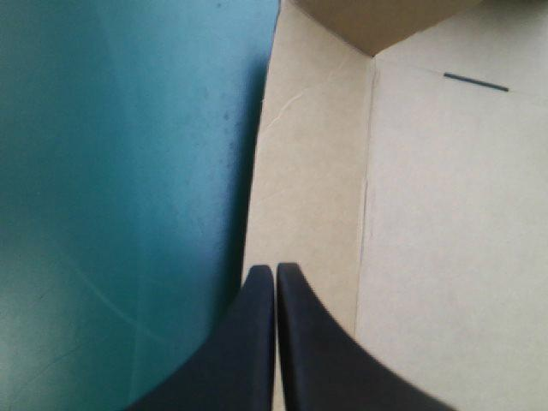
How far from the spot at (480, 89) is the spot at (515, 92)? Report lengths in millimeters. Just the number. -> 36
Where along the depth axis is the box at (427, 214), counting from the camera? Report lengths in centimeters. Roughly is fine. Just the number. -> 32
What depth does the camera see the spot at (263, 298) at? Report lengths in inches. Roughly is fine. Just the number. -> 4
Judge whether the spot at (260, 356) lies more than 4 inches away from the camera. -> No
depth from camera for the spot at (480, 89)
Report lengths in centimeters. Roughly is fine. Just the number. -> 35
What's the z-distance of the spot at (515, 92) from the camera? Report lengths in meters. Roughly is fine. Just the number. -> 0.36
